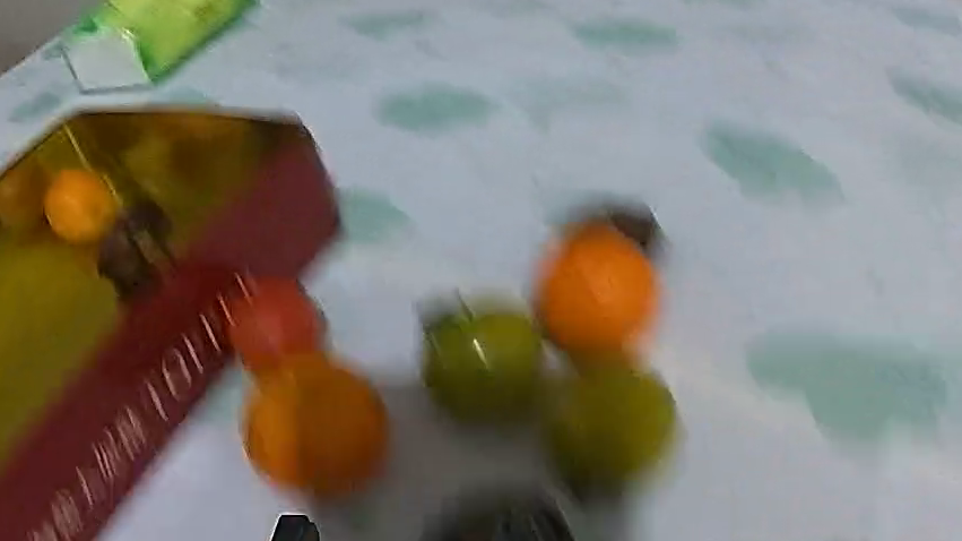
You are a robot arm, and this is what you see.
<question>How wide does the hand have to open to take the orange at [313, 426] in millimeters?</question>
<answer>41 mm</answer>
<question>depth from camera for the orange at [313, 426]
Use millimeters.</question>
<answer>186 mm</answer>
